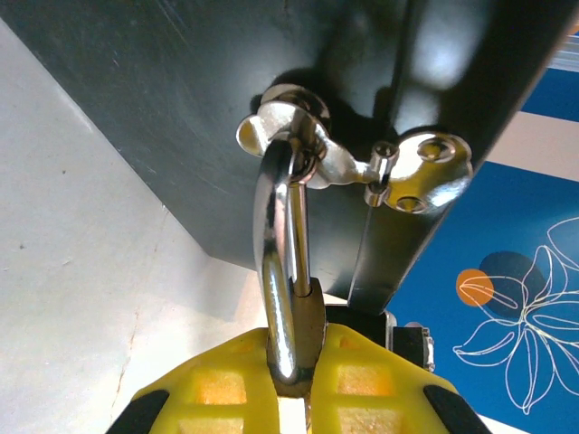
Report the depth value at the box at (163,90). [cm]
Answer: Estimated at 7.3 cm.
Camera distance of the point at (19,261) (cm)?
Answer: Estimated at 8.0 cm.
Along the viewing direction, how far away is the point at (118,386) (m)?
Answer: Depth: 0.131 m.
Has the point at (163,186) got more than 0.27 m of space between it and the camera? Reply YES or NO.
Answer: NO
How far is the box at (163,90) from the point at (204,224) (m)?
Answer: Roughly 0.070 m.
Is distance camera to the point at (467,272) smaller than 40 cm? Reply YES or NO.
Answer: NO
